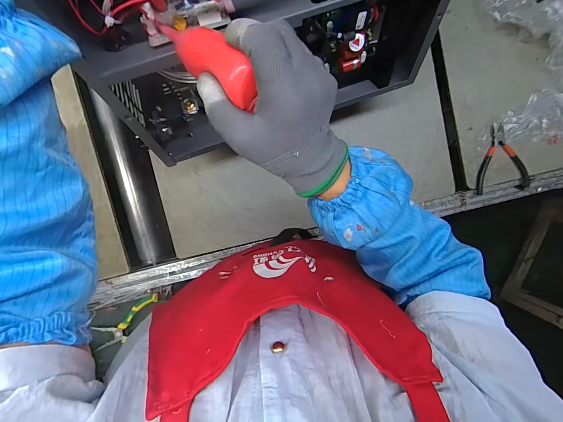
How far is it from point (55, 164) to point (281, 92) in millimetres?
167

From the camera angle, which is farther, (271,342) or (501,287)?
(501,287)

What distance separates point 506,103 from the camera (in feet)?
2.06

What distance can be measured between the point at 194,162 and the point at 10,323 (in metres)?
0.43

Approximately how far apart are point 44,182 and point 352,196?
9.43 inches

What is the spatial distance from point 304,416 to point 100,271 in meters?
0.57

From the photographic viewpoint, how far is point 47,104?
205 millimetres

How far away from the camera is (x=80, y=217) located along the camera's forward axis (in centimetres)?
24.9

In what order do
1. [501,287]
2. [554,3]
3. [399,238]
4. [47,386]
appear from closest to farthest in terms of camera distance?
[47,386]
[399,238]
[554,3]
[501,287]

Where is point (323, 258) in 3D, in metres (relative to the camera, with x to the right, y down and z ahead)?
(0.051, 0.056, 0.348)

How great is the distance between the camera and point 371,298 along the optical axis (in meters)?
0.29

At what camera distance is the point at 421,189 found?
62.7 centimetres

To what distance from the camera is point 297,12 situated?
0.31m

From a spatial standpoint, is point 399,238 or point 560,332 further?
point 560,332

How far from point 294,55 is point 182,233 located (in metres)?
0.49

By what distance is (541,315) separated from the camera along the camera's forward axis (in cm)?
128.4

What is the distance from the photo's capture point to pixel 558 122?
2.062 feet

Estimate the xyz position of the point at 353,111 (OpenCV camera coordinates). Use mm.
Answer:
(145, -202, 581)

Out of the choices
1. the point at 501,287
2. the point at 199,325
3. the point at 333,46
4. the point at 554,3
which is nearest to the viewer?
the point at 199,325

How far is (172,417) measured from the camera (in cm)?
18.0

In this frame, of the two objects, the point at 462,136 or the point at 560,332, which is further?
the point at 560,332

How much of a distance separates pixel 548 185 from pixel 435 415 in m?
0.76

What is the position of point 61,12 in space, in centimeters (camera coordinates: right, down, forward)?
(-21.7, -19.7, 29.2)
